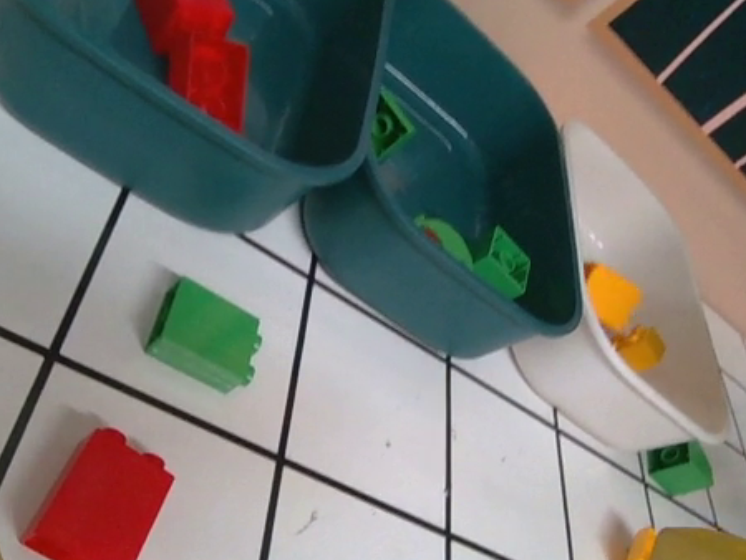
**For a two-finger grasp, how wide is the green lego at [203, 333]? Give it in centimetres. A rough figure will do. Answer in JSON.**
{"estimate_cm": 4}

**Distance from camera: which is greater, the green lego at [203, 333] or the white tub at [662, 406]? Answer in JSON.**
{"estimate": "white tub"}

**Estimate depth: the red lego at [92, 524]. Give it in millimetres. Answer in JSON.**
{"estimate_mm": 197}

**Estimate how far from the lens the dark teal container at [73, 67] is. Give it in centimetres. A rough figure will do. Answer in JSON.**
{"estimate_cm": 22}

